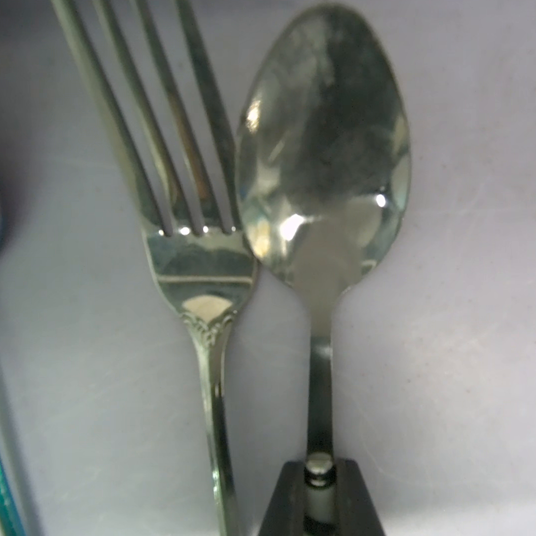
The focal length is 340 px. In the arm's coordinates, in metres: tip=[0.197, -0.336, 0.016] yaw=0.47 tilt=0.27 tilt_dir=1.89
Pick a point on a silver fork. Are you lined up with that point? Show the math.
Silver fork: pixel (200, 256)
Spot straight below the gripper: (318, 474)
Error right in the picture ≈ -0.029 m
Error up in the picture ≈ 0.057 m
Picture right, in the arm's axes = (cos(yaw), sin(yaw)) = (cos(0.47), sin(0.47)) = (0.892, 0.453)
Picture up, in the arm's axes = (-sin(yaw), cos(yaw)) = (-0.453, 0.892)
Move = error right × picture right + error up × picture up = -0.029 × (0.892, 0.453) + 0.057 × (-0.453, 0.892) = (-0.052, 0.038) m
New position = tip + move = (0.197, -0.336) + (-0.052, 0.038) = (0.145, -0.298) m
Length of the move = √((-0.052)² + 0.038²) = 0.064 m
Lined up (within 0.02 m)? 0.064 ≥ 0.02, so no
